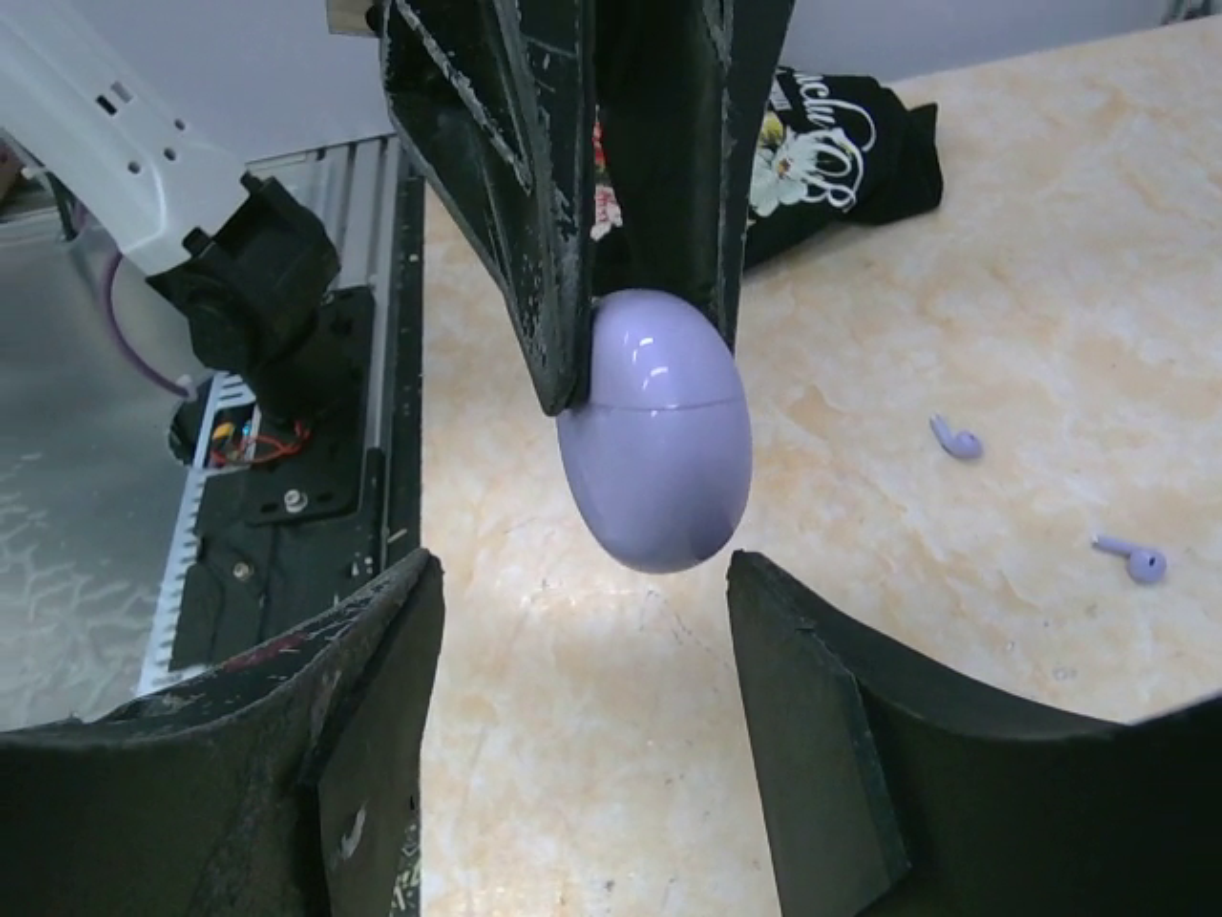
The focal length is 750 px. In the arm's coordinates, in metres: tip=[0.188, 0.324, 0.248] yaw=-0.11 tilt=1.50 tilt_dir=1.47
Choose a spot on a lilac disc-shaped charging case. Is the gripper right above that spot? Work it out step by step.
Lilac disc-shaped charging case: at (655, 449)
Going straight down, the gripper lands at: (592, 566)
Gap right in the picture ≈ 0.015 m
Gap up in the picture ≈ -0.004 m
Picture right, in the arm's axes = (cos(yaw), sin(yaw)) = (cos(-0.11), sin(-0.11)) = (0.994, -0.110)
Picture up, in the arm's axes = (-sin(yaw), cos(yaw)) = (0.110, 0.994)
Move = gap right × picture right + gap up × picture up = 0.015 × (0.994, -0.110) + (-0.004) × (0.110, 0.994) = (0.014, -0.006) m
Goal = tip + move = (0.188, 0.324) + (0.014, -0.006) = (0.202, 0.318) m
Length of the move = √(0.014² + (-0.006)²) = 0.015 m
Lined up (within 0.02 m)? 0.015 < 0.02, so yes
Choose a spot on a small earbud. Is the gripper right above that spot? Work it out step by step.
Small earbud: at (961, 444)
Going straight down, the gripper lands at: (592, 566)
Gap right in the picture ≈ 0.179 m
Gap up in the picture ≈ 0.181 m
Picture right, in the arm's axes = (cos(yaw), sin(yaw)) = (cos(-0.11), sin(-0.11)) = (0.994, -0.110)
Picture up, in the arm's axes = (-sin(yaw), cos(yaw)) = (0.110, 0.994)
Move = gap right × picture right + gap up × picture up = 0.179 × (0.994, -0.110) + 0.181 × (0.110, 0.994) = (0.198, 0.160) m
Goal = tip + move = (0.188, 0.324) + (0.198, 0.160) = (0.386, 0.484) m
Length of the move = √(0.198² + 0.160²) = 0.255 m
Lined up (within 0.02 m)? 0.255 ≥ 0.02, so no
